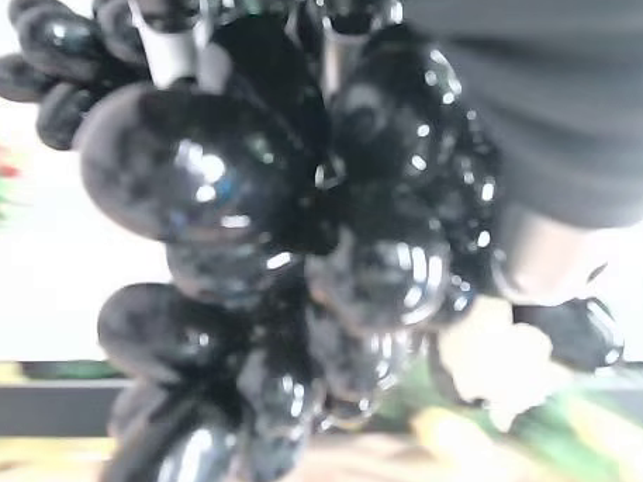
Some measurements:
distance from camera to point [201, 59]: 2.9 inches
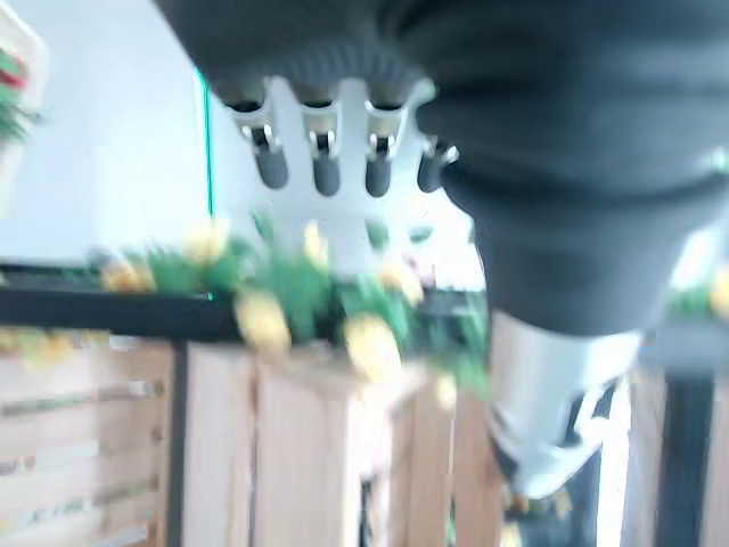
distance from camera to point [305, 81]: 3.4 inches
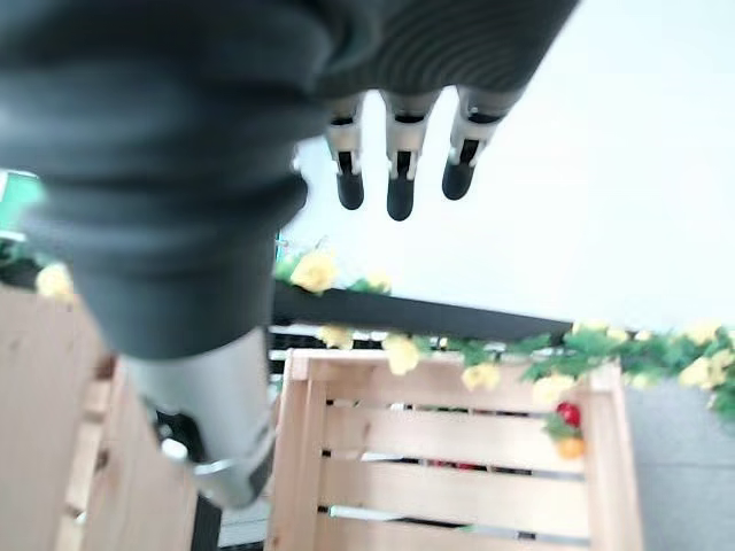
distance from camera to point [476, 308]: 14.1 inches
